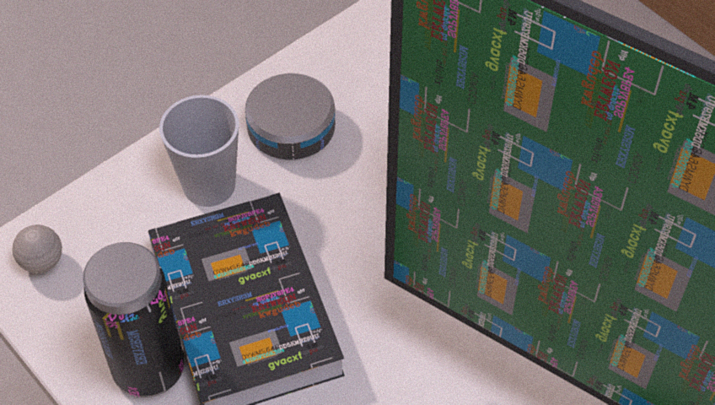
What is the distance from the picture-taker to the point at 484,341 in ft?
3.589

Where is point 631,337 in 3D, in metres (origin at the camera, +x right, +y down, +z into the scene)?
(0.187, 0.092, 0.872)

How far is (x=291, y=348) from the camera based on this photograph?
3.460ft

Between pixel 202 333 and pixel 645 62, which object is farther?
pixel 202 333

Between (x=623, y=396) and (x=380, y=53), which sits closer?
(x=623, y=396)

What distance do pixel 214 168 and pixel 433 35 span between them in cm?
40.2

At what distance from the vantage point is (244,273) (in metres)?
1.096

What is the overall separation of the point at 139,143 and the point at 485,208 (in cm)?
46.6

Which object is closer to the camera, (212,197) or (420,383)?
(420,383)

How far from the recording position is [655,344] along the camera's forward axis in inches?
33.89

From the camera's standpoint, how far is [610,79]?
700 mm

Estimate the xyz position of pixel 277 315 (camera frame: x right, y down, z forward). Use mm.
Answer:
(-67, 95, 1073)

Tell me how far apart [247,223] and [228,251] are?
0.033m

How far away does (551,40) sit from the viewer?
70.5 cm

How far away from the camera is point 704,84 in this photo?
66.1 centimetres

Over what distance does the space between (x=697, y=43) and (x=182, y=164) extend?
1.454 metres

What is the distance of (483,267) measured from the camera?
91.9cm
